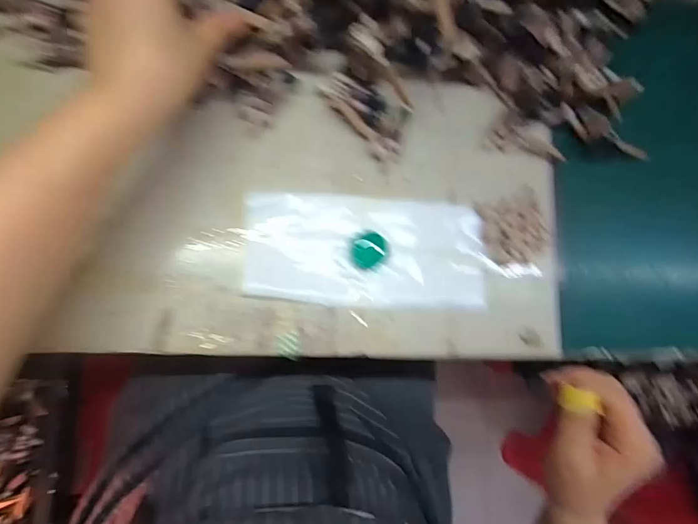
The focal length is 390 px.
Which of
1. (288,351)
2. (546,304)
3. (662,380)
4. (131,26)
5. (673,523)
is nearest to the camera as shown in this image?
(131,26)

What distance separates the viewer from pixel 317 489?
33.0cm

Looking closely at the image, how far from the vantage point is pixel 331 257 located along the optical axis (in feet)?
1.122

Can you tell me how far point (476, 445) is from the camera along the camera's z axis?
101.3 centimetres

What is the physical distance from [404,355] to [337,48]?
0.281m

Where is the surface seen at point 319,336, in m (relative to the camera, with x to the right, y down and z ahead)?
(-0.025, 0.064, 0.335)

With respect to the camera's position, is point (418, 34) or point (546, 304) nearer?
point (418, 34)

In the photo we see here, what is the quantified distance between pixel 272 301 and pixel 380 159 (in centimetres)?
15.9

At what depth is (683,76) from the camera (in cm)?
61.4

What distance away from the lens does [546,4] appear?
0.350 meters

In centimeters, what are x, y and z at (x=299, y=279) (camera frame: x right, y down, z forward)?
(-4.2, 1.5, 33.7)

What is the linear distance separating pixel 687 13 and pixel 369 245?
668 millimetres

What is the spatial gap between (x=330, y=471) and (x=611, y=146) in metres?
0.412

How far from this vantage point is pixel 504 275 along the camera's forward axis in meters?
0.364

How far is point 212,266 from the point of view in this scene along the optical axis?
0.329 meters

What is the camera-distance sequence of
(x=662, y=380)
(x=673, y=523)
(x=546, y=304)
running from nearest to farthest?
1. (x=546, y=304)
2. (x=662, y=380)
3. (x=673, y=523)

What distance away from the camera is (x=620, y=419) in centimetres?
28.4

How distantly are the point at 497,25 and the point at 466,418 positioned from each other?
3.041 feet

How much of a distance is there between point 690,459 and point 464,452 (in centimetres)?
50.3

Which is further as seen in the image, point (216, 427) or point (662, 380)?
point (662, 380)

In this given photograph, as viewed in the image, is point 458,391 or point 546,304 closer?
point 546,304

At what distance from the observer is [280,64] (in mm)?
338

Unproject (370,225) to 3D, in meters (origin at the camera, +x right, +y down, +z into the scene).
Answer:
(0.019, -0.033, 0.355)
